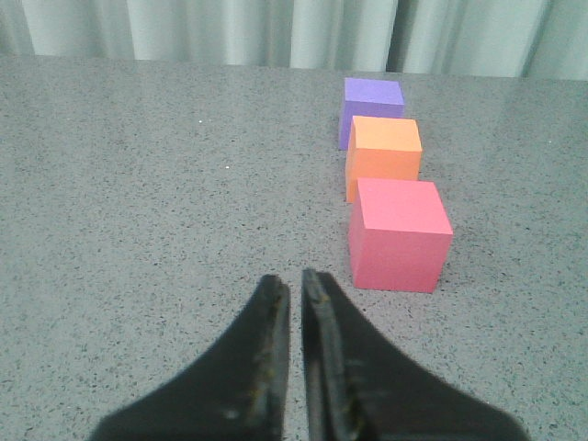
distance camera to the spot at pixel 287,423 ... 0.26 metres
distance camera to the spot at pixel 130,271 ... 0.34 metres
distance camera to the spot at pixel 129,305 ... 0.32 metres
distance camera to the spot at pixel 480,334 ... 0.31 metres
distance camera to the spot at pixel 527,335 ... 0.31 metres
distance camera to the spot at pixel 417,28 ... 0.67 metres
